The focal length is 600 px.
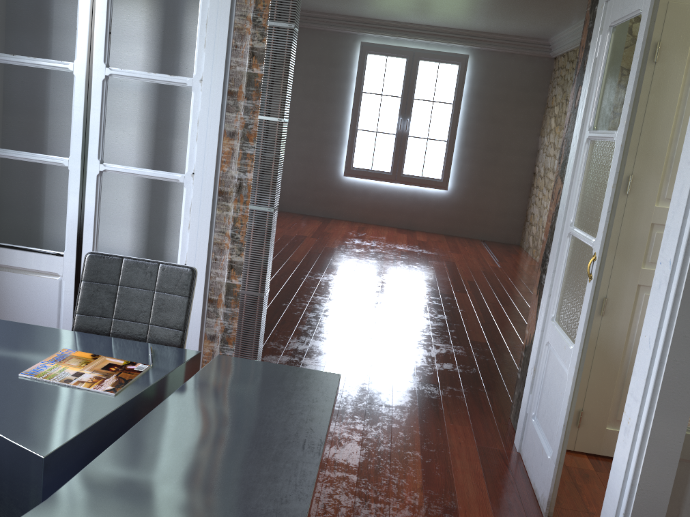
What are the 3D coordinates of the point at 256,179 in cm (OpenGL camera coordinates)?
(-40, 35, -269)

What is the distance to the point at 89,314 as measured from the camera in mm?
2249

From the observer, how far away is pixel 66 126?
3091 mm

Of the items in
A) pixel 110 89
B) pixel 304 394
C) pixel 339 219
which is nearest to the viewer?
pixel 304 394

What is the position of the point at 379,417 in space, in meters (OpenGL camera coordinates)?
(0.18, -0.84, -3.26)

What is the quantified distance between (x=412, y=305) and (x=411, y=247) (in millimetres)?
2641

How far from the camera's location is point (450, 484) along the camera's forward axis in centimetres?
274

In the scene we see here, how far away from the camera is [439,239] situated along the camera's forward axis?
876 centimetres

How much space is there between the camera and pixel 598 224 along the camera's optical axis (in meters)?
2.42

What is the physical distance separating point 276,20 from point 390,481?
2.05 meters

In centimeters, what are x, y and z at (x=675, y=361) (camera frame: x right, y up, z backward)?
(94, -29, -174)

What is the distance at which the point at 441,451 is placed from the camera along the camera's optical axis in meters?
3.01

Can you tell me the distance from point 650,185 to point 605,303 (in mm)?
606

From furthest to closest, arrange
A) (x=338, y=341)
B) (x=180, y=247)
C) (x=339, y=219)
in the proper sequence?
(x=339, y=219), (x=338, y=341), (x=180, y=247)

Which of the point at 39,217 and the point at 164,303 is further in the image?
the point at 39,217

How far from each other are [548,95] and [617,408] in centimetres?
655

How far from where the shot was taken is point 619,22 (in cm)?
246

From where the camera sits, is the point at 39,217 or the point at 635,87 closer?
the point at 635,87

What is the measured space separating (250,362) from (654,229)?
2031 millimetres

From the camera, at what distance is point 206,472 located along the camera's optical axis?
1469 mm

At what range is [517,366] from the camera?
13.9 feet

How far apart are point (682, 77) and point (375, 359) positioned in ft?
7.87

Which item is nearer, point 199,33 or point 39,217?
point 199,33
